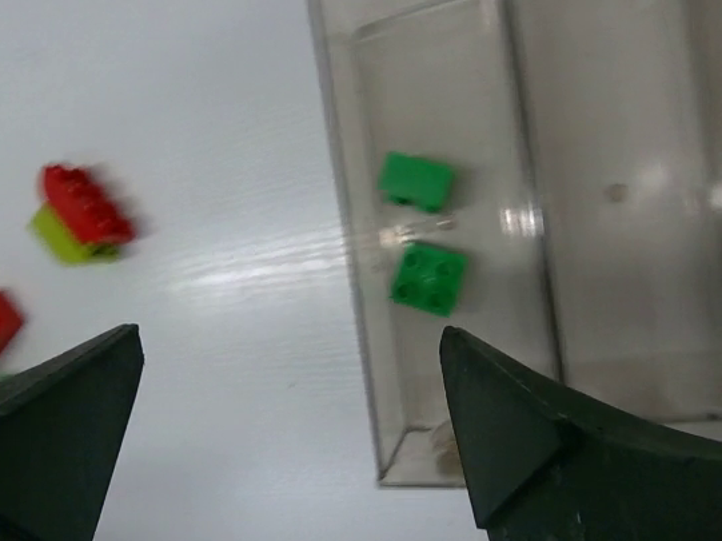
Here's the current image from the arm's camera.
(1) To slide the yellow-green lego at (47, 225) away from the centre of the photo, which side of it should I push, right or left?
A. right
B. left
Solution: A. right
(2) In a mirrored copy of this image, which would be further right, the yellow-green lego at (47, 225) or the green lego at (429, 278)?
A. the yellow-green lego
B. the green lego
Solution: A. the yellow-green lego
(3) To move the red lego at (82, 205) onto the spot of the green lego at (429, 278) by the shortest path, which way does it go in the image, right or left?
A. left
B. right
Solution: B. right
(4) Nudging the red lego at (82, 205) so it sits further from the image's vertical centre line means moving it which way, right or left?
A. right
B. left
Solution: B. left
